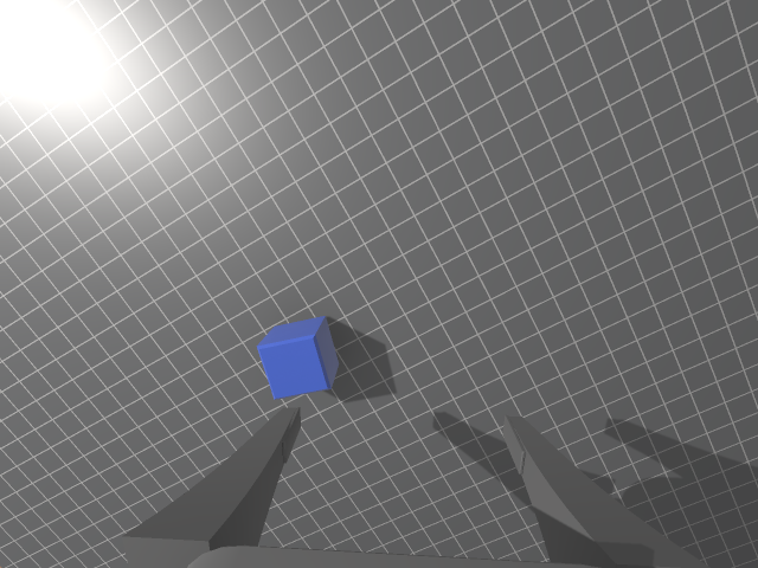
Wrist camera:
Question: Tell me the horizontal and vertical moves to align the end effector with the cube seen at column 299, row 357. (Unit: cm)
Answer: left: 5.5; up: 1.5

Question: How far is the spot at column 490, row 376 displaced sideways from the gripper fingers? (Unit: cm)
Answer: right: 5.9

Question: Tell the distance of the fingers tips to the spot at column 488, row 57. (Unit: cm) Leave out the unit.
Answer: 18.9

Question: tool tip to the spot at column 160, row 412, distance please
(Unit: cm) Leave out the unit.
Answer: 17.9

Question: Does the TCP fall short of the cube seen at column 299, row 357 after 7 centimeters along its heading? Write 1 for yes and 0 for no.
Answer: 0

